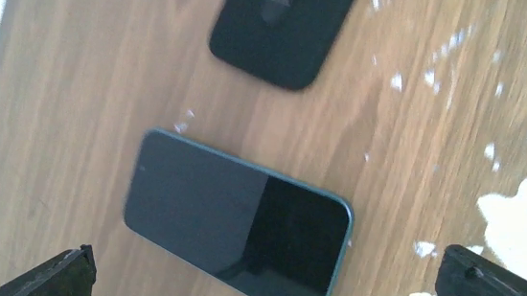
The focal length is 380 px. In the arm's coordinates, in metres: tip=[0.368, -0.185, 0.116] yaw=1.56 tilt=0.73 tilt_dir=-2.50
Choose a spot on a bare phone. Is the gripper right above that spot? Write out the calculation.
Bare phone: at (268, 233)
Where the gripper would land: (365, 223)
Offset right in the picture ≈ -0.051 m
Offset up in the picture ≈ -0.006 m
Picture right, in the arm's axes = (cos(yaw), sin(yaw)) = (cos(1.56), sin(1.56)) = (0.011, 1.000)
Picture up, in the arm's axes = (-sin(yaw), cos(yaw)) = (-1.000, 0.011)
Move = offset right × picture right + offset up × picture up = -0.051 × (0.011, 1.000) + (-0.006) × (-1.000, 0.011) = (0.005, -0.051) m
Target = tip + move = (0.368, -0.185) + (0.005, -0.051) = (0.373, -0.236) m
Distance to move = √(0.005² + (-0.051)²) = 0.051 m
Lined up (within 0.02 m)? 0.051 ≥ 0.02, so no
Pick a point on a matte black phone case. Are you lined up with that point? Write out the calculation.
Matte black phone case: at (284, 51)
Where the gripper would land: (365, 223)
Offset right in the picture ≈ -0.037 m
Offset up in the picture ≈ 0.093 m
Picture right, in the arm's axes = (cos(yaw), sin(yaw)) = (cos(1.56), sin(1.56)) = (0.011, 1.000)
Picture up, in the arm's axes = (-sin(yaw), cos(yaw)) = (-1.000, 0.011)
Move = offset right × picture right + offset up × picture up = -0.037 × (0.011, 1.000) + 0.093 × (-1.000, 0.011) = (-0.093, -0.036) m
Target = tip + move = (0.368, -0.185) + (-0.093, -0.036) = (0.275, -0.221) m
Distance to move = √((-0.093)² + (-0.036)²) = 0.100 m
Lined up (within 0.02 m)? 0.100 ≥ 0.02, so no
